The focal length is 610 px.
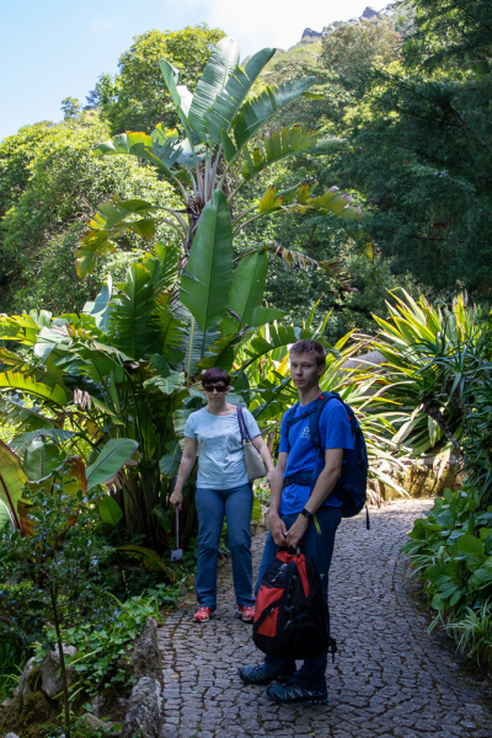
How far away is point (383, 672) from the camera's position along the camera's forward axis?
3549 millimetres

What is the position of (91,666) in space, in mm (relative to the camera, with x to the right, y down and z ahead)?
(-879, 1691, 3459)

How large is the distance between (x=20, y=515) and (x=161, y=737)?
2272 millimetres

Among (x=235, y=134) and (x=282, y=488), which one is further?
(x=235, y=134)

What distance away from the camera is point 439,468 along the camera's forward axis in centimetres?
862

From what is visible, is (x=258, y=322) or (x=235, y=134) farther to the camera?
(x=235, y=134)

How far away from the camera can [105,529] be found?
19.1 feet

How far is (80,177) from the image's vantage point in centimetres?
1692

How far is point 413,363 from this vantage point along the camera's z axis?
364 inches

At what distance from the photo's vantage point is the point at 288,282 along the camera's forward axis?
1739 centimetres

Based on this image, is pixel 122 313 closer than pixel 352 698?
No

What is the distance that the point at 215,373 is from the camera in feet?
13.9

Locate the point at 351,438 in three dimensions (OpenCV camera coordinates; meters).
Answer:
(0.52, 0.35, 3.02)

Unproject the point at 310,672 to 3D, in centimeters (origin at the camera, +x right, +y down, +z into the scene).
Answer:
(32, 151, 303)

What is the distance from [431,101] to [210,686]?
9.75 m

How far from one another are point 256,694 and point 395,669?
35.0 inches

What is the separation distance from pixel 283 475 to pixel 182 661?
4.66 ft

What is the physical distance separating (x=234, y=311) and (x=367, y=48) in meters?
34.3

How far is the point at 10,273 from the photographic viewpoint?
23406mm

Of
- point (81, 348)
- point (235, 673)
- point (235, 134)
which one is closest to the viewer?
point (235, 673)

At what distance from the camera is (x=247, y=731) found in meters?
2.88

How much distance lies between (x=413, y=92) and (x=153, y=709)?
10.3 metres

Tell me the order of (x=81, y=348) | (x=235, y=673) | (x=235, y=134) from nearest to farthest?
(x=235, y=673) < (x=81, y=348) < (x=235, y=134)
